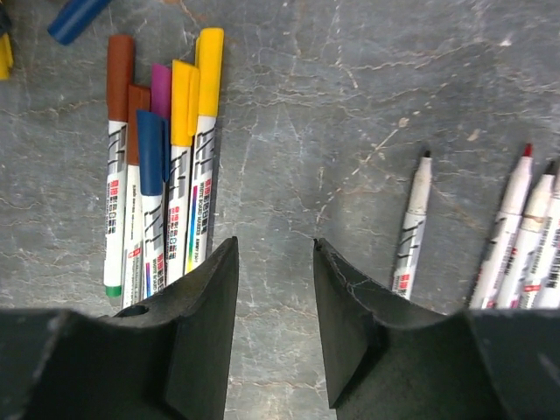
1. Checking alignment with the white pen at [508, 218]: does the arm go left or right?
right
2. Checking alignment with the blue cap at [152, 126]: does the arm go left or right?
left
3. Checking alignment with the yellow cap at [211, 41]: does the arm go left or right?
left
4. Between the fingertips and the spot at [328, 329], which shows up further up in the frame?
the fingertips
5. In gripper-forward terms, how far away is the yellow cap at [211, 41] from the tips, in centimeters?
approx. 8.5 centimeters
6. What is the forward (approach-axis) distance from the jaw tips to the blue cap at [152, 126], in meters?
approx. 0.056 meters
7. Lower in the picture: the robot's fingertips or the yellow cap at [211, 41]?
the robot's fingertips
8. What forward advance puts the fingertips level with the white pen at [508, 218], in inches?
approx. 0.9 inches
